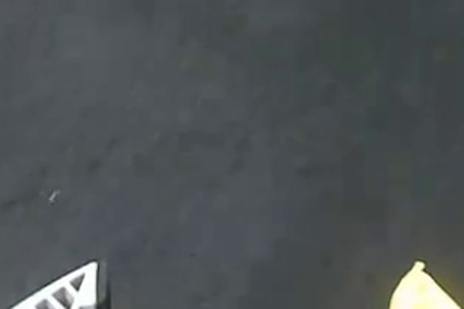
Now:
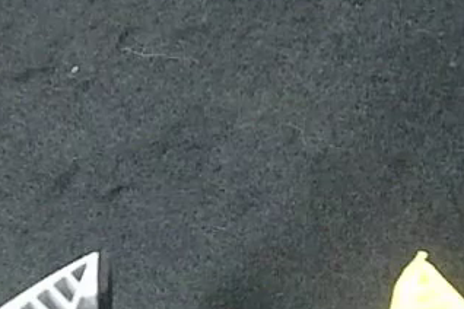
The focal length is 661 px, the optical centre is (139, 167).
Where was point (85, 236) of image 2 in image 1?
hidden
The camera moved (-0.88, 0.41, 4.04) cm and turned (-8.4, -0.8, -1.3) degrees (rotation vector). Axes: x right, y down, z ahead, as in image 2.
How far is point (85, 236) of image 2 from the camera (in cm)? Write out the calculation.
In image 1: hidden, so can't triangulate
Estimated depth: about 17.2 cm
